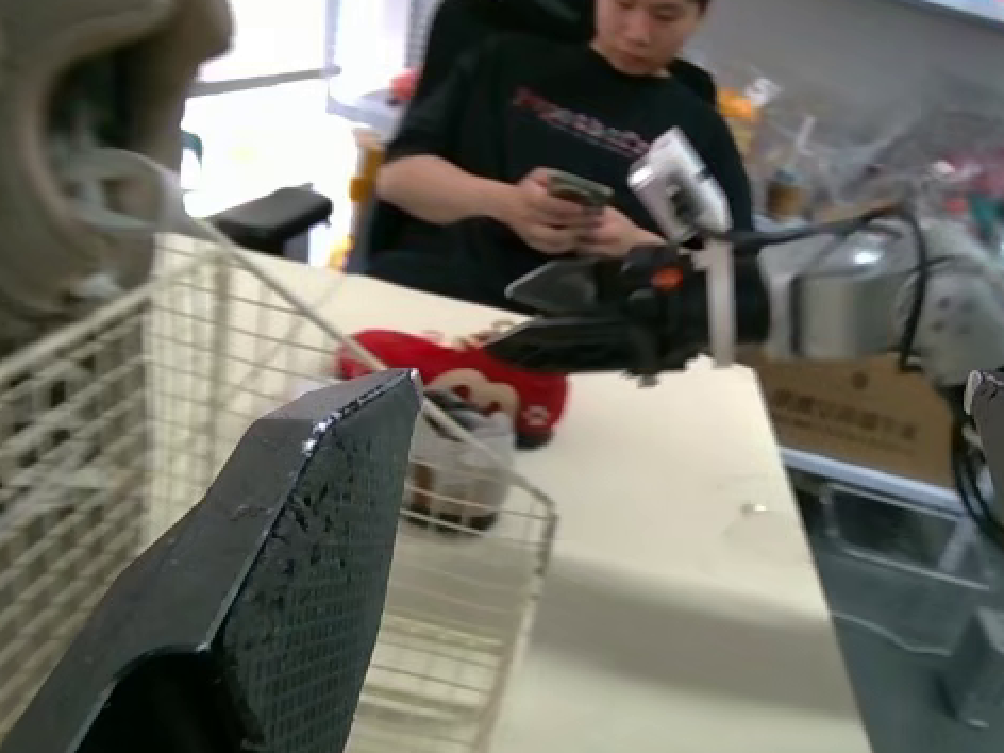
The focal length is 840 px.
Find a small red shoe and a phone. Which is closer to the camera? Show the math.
Small red shoe: pixel (460, 366), depth ≈ 56.6 cm
Phone: pixel (579, 190), depth ≈ 100.5 cm
Compare the depths: 56.6 < 100.5
Closer: small red shoe
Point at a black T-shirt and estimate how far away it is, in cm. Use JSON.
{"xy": [526, 105], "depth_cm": 122.2}
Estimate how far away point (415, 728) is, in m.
0.357
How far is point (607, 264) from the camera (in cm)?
43.9
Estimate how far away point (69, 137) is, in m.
0.214
